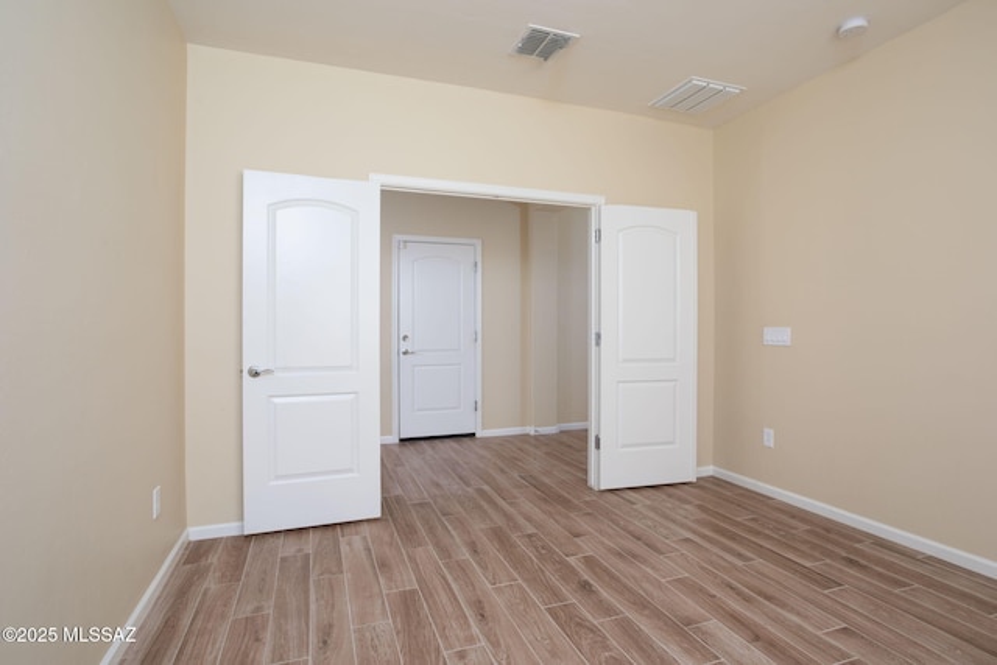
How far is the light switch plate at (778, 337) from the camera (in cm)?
349.6
